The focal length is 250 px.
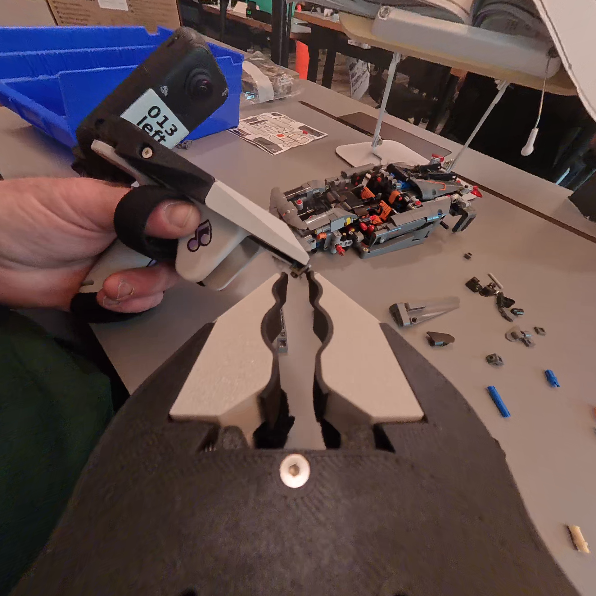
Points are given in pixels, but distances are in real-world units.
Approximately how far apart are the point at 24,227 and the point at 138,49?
1.799ft

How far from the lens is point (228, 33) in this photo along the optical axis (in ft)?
6.921

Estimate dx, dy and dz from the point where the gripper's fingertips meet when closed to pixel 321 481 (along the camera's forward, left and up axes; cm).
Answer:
(-10.4, -0.4, -5.0)

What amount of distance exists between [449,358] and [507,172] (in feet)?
1.654

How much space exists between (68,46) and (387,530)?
0.671 m

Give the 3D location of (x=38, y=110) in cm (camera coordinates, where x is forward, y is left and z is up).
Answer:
(30.9, 32.1, 23.2)

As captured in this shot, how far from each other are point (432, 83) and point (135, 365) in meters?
2.245

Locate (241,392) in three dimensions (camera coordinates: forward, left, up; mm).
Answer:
(68, 16, -26)

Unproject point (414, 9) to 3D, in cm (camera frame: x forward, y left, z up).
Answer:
(29.9, -13.9, 34.5)

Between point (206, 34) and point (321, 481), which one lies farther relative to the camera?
point (206, 34)

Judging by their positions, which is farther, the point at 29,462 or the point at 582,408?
the point at 582,408

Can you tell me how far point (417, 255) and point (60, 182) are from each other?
328 mm

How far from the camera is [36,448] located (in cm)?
11.1

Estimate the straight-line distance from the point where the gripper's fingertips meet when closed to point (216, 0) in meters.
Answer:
3.309

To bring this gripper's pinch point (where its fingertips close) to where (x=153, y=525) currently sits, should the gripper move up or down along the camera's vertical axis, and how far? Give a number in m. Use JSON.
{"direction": "down", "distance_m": 0.053}

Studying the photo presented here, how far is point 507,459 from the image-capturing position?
180 mm

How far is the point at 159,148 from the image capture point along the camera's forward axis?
130mm

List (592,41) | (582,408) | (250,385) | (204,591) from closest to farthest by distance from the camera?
(204,591) < (250,385) < (582,408) < (592,41)

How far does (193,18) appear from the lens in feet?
6.342

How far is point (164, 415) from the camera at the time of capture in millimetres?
63

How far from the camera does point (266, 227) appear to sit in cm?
13.7

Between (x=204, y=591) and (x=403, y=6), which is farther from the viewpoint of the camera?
(x=403, y=6)

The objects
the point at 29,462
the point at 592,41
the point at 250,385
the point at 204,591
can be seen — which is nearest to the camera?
the point at 204,591

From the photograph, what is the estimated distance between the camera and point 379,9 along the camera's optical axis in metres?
0.302

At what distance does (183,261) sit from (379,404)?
0.131 m

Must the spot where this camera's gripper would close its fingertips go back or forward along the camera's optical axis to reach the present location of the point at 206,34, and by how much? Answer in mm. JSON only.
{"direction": "forward", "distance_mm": 1823}

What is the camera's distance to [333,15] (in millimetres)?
1763
